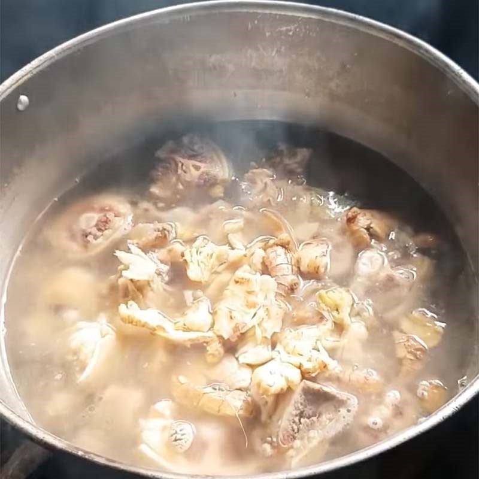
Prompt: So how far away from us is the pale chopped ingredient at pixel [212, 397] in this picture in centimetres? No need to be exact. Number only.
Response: 80

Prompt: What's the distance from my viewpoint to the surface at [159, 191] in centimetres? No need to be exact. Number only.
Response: 97

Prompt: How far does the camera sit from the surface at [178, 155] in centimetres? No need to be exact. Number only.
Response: 99

